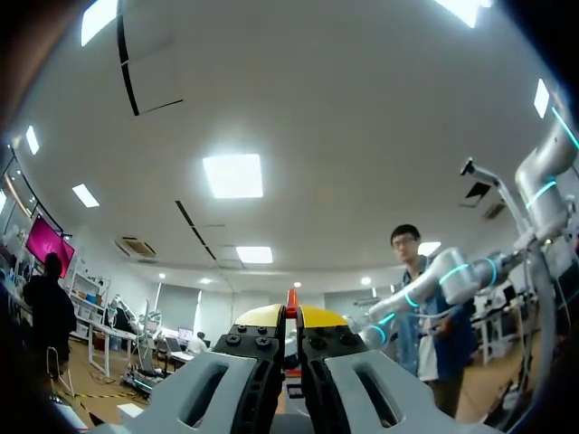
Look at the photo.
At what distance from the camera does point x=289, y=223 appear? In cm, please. Approx. 268.5 cm.
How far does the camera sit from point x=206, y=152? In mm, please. Approx. 1666 mm.
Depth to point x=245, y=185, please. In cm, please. Approx. 202.7 cm.
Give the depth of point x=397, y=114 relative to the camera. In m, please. Approx. 1.347 m.
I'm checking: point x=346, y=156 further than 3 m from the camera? Nope.
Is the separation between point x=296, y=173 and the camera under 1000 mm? Nope.
